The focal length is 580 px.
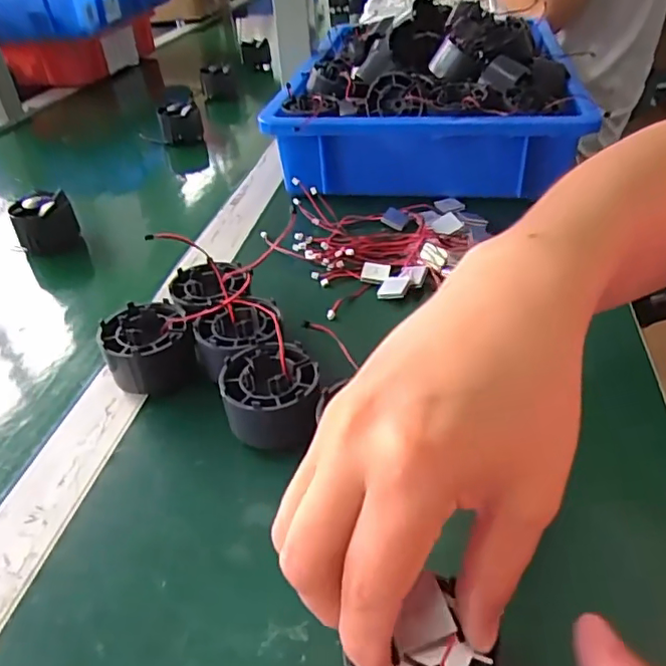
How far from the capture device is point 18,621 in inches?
9.75

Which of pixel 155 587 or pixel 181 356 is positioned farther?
pixel 181 356

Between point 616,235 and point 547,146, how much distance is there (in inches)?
11.52

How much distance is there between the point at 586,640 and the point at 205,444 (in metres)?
0.212

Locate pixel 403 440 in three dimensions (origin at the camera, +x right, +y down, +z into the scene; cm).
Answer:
(1.8, 2.8, 15.2)

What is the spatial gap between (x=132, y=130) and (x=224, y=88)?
6.93 inches

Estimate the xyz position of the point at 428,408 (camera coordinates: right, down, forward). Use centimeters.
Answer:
(2.6, 2.0, 15.8)

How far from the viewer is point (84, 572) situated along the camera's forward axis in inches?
10.39

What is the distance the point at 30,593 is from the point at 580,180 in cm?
31.8

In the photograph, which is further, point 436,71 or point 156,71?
point 156,71

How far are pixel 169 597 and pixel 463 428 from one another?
169 millimetres

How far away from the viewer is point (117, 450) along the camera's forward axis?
0.319m

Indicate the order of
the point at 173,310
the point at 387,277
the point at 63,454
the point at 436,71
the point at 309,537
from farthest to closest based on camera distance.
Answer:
1. the point at 436,71
2. the point at 387,277
3. the point at 173,310
4. the point at 63,454
5. the point at 309,537

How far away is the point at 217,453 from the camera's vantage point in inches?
12.38

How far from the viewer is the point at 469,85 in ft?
1.666

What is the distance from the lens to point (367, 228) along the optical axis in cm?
50.1

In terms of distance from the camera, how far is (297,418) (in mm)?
312

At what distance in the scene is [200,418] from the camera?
13.23 inches

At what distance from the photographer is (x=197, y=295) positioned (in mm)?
374

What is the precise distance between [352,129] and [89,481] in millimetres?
344

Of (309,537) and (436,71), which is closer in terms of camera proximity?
(309,537)

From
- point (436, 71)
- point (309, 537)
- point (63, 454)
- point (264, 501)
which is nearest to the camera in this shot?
point (309, 537)

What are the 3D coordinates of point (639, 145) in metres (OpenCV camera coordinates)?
(0.159, -0.097, 0.301)
